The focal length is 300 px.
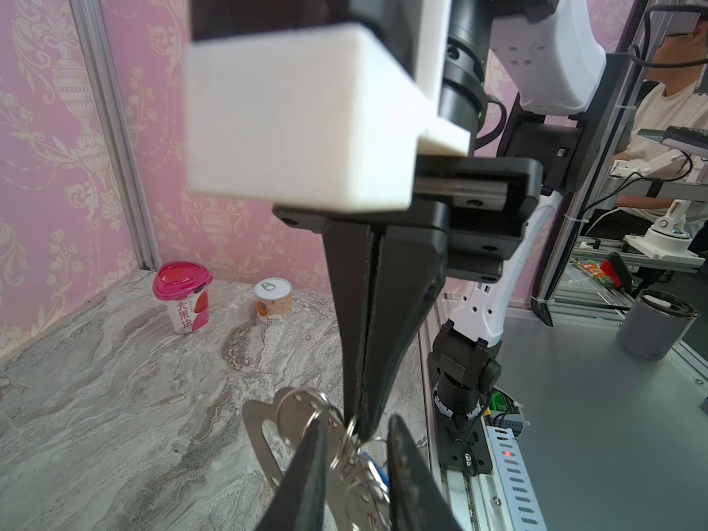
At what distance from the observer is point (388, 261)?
0.348 ft

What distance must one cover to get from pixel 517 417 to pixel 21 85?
38.18 inches

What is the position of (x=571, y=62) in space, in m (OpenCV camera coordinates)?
(0.166, -0.145, 0.224)

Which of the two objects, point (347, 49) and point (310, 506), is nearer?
point (347, 49)

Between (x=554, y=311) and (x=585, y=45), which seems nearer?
(x=585, y=45)

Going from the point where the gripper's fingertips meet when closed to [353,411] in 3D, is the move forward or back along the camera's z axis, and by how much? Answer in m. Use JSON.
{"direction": "forward", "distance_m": 0.019}

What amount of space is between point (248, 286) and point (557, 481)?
0.669 meters

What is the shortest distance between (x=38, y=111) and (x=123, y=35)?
212mm

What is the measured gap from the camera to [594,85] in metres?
0.280

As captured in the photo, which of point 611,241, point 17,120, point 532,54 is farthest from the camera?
point 611,241

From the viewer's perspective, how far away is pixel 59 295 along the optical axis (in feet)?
2.011

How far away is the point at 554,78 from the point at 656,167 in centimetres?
54.3

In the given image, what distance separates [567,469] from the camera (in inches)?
16.24

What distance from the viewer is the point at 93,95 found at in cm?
62.7

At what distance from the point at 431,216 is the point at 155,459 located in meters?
0.480

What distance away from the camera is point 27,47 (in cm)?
50.8

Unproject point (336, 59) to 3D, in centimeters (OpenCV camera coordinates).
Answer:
(-0.2, -2.4, 3.6)

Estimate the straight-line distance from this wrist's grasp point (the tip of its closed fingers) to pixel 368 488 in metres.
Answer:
0.032

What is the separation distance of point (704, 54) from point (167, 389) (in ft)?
3.280

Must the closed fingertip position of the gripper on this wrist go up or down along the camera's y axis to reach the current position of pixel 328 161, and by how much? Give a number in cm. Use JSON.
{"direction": "up", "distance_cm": 6.2}

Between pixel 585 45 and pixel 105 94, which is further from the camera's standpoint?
pixel 105 94

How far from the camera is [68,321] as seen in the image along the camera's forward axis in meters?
0.594

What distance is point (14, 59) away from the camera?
0.494 meters

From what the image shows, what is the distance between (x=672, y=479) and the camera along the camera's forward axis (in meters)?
0.409

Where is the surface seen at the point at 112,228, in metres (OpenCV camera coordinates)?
(-0.577, -0.083, 0.717)

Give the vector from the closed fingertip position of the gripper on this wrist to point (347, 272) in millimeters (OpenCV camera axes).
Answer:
(-3, -47, 18)

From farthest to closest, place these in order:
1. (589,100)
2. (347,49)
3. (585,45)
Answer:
1. (589,100)
2. (585,45)
3. (347,49)
